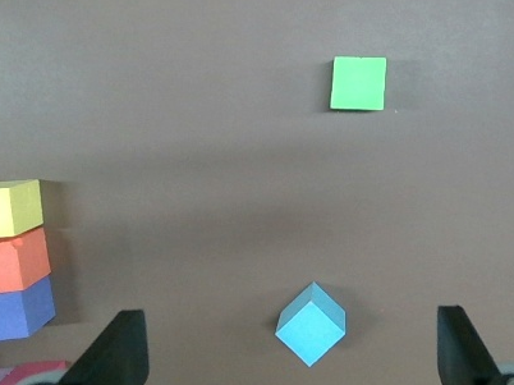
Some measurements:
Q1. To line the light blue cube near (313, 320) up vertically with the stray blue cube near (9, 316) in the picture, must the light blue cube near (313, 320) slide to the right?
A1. no

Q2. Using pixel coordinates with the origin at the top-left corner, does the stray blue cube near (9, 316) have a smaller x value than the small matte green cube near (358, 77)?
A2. yes

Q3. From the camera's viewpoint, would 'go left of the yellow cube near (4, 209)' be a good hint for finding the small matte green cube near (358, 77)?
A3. no

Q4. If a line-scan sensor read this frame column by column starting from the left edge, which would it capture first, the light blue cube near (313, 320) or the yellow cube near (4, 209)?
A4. the yellow cube

